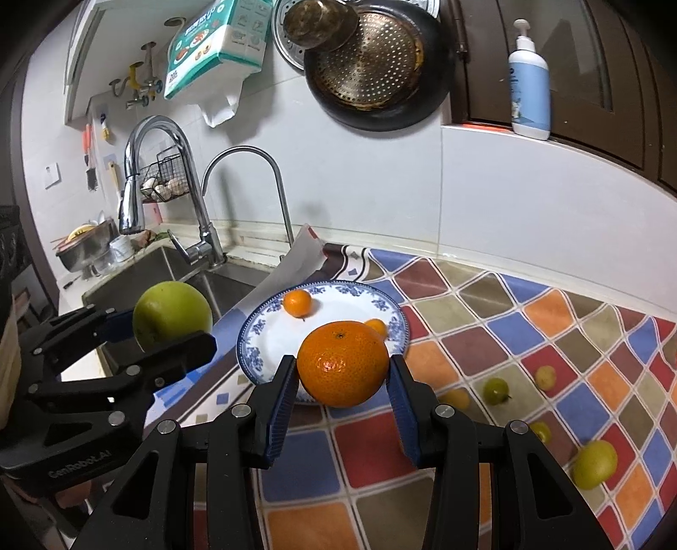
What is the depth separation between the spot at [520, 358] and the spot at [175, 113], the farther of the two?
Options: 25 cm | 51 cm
25 cm
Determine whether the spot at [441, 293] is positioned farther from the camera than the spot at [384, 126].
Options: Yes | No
Yes
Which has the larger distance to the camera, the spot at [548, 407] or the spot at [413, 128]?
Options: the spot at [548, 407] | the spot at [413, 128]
the spot at [413, 128]
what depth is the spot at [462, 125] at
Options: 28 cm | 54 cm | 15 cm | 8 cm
28 cm
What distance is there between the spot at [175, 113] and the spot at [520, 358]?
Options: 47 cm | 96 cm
96 cm
